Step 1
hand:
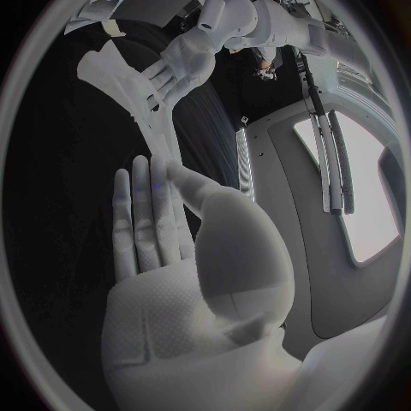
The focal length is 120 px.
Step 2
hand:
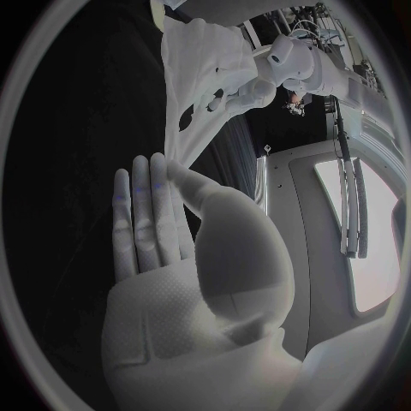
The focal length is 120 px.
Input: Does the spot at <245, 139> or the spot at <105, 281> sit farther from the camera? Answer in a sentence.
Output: The spot at <245, 139> sits farther back.
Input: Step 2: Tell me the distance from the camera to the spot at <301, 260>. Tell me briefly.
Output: Roughly 94 centimetres from the viewpoint.
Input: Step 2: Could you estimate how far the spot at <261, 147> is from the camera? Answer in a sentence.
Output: It's 244 centimetres away.
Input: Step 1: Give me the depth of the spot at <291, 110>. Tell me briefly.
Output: Roughly 165 centimetres.
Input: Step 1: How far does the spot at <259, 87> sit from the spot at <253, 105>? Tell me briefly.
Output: Just about 37 centimetres.
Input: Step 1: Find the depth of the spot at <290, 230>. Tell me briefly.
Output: 105 centimetres, roughly.
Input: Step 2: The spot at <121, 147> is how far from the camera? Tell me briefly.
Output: Maybe 31 centimetres.
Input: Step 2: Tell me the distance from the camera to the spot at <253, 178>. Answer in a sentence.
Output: The camera is 198 centimetres from the spot at <253, 178>.
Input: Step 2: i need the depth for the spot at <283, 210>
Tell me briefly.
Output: Maybe 145 centimetres.
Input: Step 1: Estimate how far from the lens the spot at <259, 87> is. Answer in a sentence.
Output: I'd say 175 centimetres.
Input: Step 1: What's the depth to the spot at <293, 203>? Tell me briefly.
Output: Depth: 114 centimetres.
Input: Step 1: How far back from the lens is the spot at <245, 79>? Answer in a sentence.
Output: That's 171 centimetres.
